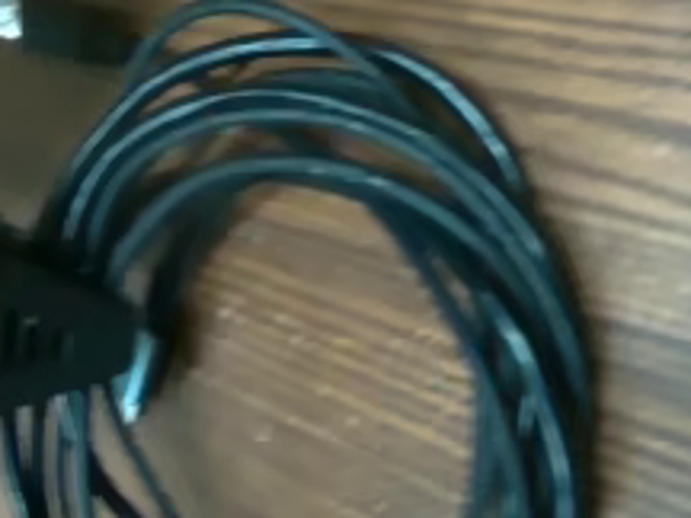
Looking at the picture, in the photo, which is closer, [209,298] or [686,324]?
[686,324]

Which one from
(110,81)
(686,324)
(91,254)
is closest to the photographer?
(686,324)

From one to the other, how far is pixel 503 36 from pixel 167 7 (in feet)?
0.289

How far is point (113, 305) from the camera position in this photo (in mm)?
214

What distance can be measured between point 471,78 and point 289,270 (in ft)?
0.190

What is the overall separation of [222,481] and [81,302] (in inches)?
2.24

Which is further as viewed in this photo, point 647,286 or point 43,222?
point 43,222

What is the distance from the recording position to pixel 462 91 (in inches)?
7.77

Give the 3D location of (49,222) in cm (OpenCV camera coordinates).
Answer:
(-6.5, -0.8, 22.8)

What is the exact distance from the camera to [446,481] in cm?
20.2

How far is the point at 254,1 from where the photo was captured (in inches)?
8.50

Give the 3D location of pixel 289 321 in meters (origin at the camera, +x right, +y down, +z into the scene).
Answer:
(-0.012, 0.014, 0.225)

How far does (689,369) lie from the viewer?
0.570ft

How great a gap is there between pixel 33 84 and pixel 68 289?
0.088 m

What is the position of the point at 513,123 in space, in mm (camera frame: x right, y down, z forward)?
(31, -25, 191)

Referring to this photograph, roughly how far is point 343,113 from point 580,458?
0.078m

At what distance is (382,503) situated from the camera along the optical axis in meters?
0.211

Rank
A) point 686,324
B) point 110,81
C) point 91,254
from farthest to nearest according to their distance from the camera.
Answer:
point 110,81
point 91,254
point 686,324

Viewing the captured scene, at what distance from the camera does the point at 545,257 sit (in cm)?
18.3

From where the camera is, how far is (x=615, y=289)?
0.594 ft

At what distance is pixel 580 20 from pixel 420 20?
0.033 m

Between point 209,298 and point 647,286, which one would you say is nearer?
point 647,286

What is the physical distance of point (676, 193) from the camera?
0.572 ft
